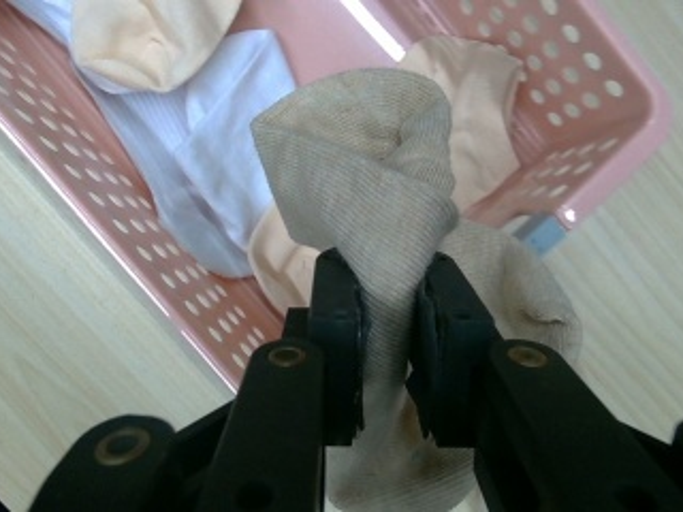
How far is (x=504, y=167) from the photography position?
25.5 cm

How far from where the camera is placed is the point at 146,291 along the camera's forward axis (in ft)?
0.592

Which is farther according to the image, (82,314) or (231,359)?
(82,314)

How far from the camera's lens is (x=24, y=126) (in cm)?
18.1

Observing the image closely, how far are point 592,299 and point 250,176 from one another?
209 millimetres

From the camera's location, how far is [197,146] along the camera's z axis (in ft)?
0.723

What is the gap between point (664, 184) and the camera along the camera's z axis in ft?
0.889

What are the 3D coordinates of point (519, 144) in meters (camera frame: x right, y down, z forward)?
(0.101, -0.064, 0.263)

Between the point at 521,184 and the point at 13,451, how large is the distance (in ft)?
1.052

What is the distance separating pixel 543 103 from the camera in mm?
241

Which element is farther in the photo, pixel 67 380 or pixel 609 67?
pixel 67 380

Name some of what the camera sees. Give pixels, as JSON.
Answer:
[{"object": "beige sock", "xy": [370, 161]}]

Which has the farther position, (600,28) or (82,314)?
(82,314)

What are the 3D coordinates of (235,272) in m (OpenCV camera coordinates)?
(-0.058, 0.009, 0.256)

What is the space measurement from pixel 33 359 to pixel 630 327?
34.8 cm

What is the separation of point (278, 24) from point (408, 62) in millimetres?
75

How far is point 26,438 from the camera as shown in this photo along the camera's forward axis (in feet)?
0.868

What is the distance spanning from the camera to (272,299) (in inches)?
9.48
